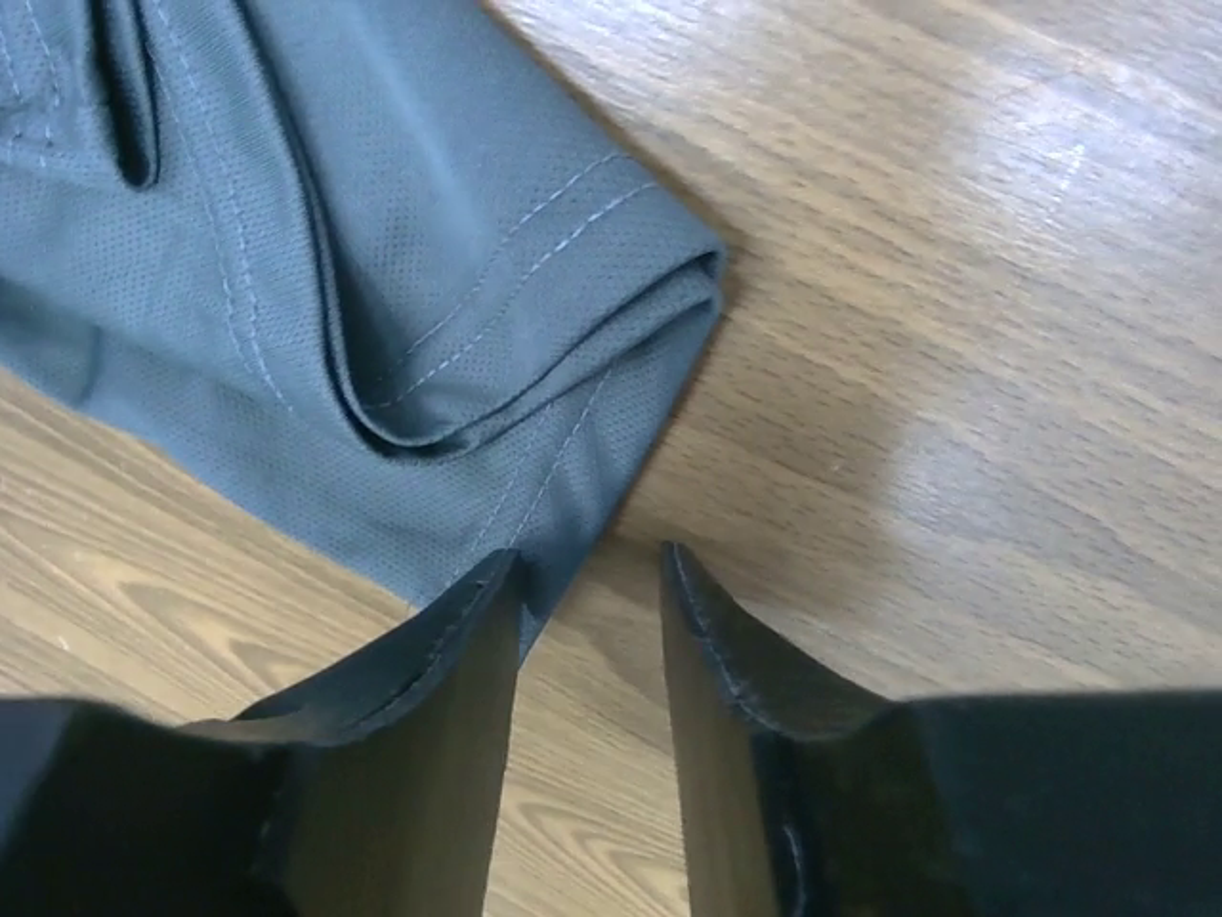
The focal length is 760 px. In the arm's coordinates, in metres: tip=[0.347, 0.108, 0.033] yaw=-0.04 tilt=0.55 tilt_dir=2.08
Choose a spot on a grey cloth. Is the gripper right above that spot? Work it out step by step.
Grey cloth: at (325, 247)
Going straight down, the gripper lands at: (588, 561)
Gap right in the picture: about -0.042 m
Gap up in the picture: about 0.061 m
Picture right, in the arm's axes = (cos(yaw), sin(yaw)) = (cos(-0.04), sin(-0.04)) = (0.999, -0.040)
Picture up, in the arm's axes = (-sin(yaw), cos(yaw)) = (0.040, 0.999)
Move = gap right * picture right + gap up * picture up = -0.042 * (0.999, -0.040) + 0.061 * (0.040, 0.999) = (-0.040, 0.063) m
New position = tip + move = (0.347, 0.108) + (-0.040, 0.063) = (0.307, 0.171) m
Distance to move = sqrt((-0.040)^2 + 0.063^2) = 0.075 m
Lined up (within 0.02 m)? 0.075 >= 0.02, so no
